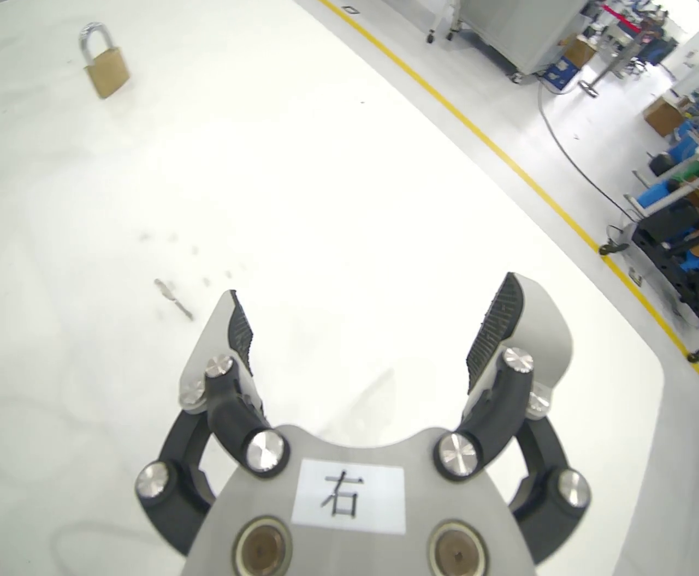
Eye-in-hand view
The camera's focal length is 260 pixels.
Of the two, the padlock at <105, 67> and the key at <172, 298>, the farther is the padlock.
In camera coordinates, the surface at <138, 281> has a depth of 191 mm.
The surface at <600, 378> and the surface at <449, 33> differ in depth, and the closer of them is the surface at <600, 378>.
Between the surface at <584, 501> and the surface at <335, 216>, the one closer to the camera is the surface at <584, 501>.
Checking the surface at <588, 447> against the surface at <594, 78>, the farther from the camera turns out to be the surface at <594, 78>.
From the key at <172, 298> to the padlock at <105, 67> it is 257 mm.
